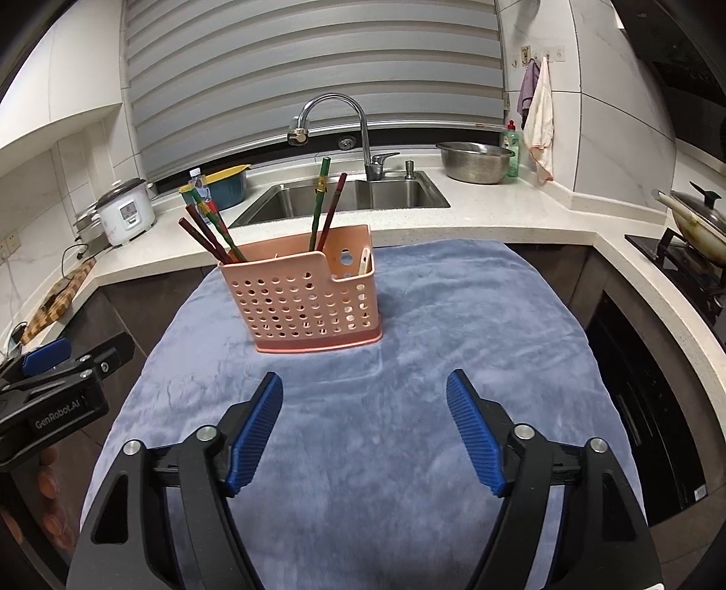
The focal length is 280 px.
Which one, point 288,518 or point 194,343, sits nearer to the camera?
point 288,518

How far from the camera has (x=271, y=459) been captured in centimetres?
25.3

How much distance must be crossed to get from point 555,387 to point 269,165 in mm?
1207

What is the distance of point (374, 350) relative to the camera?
0.360 m

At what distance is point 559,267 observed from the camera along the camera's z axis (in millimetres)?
602

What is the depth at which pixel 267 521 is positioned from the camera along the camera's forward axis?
198 millimetres

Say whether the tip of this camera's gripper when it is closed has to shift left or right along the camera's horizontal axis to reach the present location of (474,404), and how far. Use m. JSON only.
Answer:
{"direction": "right", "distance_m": 0.038}

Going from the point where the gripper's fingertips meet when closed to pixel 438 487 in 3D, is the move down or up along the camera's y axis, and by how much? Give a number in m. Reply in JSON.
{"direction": "down", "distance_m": 0.133}

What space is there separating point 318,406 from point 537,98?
97.4 centimetres

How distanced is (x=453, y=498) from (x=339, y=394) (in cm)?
17.1

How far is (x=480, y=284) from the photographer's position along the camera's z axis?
443 millimetres

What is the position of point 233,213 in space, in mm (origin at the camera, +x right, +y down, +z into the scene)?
(-413, -290, 785)

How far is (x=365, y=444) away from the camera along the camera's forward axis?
0.261m

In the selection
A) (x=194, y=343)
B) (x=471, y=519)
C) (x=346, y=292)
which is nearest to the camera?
(x=471, y=519)

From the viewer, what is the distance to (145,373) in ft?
1.202

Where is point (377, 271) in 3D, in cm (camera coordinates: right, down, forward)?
(2.3, -6.0, 50.5)

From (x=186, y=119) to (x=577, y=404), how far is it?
151.2 centimetres

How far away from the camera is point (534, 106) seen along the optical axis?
0.580 meters

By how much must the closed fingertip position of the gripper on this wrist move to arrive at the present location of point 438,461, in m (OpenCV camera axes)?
(0.070, 0.115, 0.107)

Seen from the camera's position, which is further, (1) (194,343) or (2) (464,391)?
(1) (194,343)

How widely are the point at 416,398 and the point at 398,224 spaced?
0.383 metres

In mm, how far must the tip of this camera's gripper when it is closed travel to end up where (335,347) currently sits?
247

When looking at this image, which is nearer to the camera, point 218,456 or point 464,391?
point 218,456

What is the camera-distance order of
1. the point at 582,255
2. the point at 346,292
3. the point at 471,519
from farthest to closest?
the point at 582,255 → the point at 346,292 → the point at 471,519

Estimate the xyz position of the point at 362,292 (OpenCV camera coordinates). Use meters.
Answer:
(-0.003, -0.015, 0.329)

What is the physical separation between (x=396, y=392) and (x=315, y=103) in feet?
2.679

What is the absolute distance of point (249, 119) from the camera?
890 millimetres
